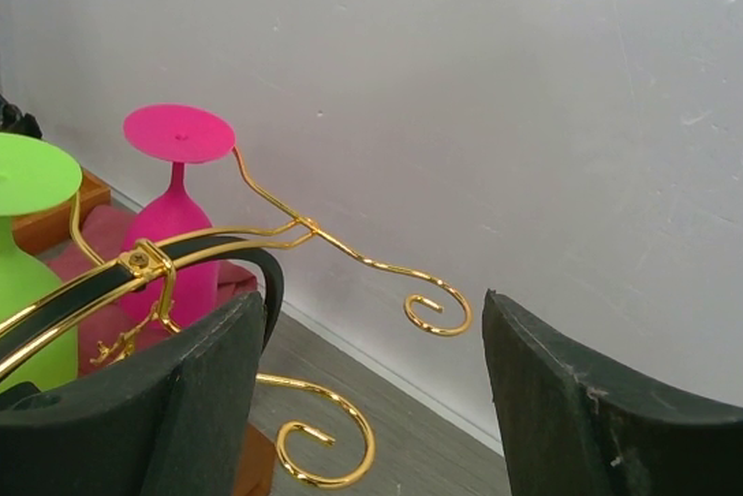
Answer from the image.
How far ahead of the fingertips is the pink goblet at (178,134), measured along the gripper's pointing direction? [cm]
approximately 22 cm
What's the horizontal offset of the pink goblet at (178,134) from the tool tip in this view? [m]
left by 0.14 m
